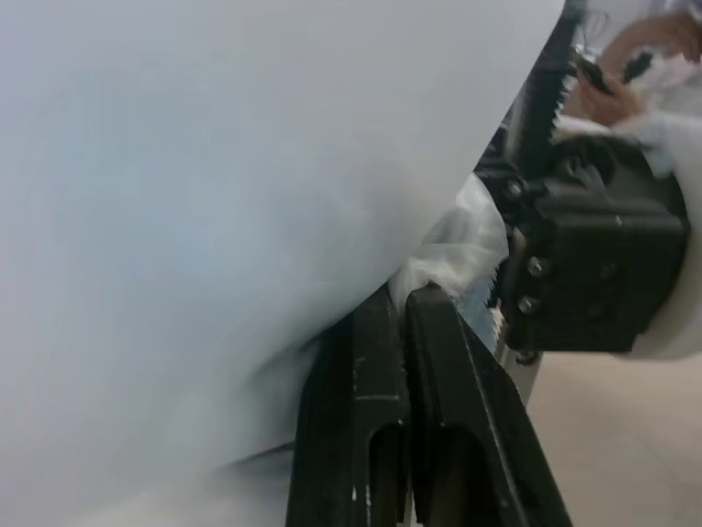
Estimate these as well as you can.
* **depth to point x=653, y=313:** 99 mm
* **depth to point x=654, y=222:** 89 mm
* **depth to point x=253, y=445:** 67 mm
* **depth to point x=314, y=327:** 67 mm
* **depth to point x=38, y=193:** 82 mm
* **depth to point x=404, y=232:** 76 mm
